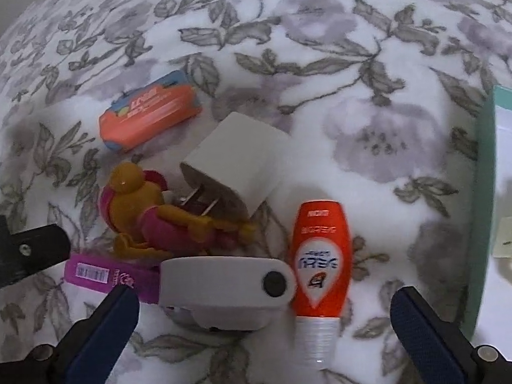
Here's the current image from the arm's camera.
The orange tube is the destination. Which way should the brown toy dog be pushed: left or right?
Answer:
right
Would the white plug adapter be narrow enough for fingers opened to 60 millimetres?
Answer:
yes
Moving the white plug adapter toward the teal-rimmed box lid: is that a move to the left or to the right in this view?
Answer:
right
